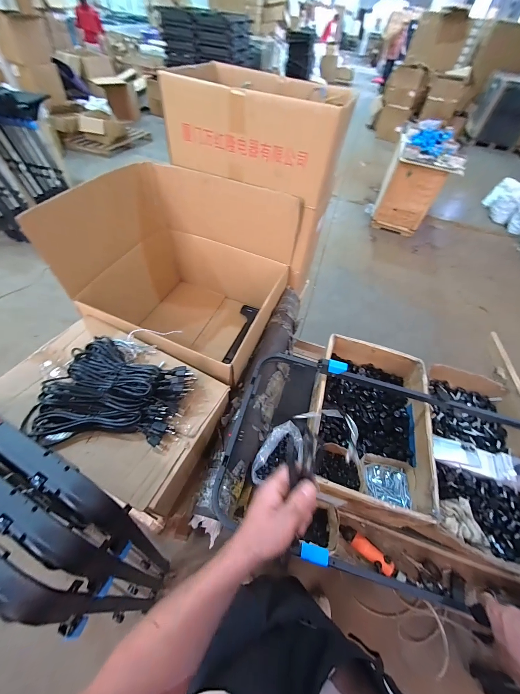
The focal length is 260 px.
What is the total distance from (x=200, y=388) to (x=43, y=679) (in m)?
1.495

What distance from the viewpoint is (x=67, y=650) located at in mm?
1163

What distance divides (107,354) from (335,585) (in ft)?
4.797

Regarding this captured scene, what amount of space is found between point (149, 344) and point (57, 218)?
16.27 inches

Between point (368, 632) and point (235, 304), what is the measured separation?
150.8cm

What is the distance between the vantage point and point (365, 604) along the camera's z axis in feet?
3.845

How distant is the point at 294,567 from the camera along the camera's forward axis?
4.032 feet

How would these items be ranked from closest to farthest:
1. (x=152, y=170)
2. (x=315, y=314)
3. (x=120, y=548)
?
1. (x=120, y=548)
2. (x=152, y=170)
3. (x=315, y=314)

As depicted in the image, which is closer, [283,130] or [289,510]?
[289,510]

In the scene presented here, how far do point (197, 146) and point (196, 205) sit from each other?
214 millimetres

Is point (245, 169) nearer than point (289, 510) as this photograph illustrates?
No

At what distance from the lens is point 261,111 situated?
0.719m

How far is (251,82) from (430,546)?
5.385ft

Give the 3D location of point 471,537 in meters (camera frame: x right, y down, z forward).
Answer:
(0.552, 0.497, 0.686)

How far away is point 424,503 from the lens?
0.728m

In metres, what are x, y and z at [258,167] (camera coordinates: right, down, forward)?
(-0.005, -0.571, 0.835)

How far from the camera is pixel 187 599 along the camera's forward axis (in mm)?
338

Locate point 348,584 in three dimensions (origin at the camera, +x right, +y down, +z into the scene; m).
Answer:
(0.416, 1.119, 1.239)

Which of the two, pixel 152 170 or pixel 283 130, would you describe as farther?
pixel 152 170

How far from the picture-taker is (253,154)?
804 millimetres

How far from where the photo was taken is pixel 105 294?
3.132ft

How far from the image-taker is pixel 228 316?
1202 mm

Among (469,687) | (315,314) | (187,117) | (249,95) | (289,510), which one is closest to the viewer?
(289,510)
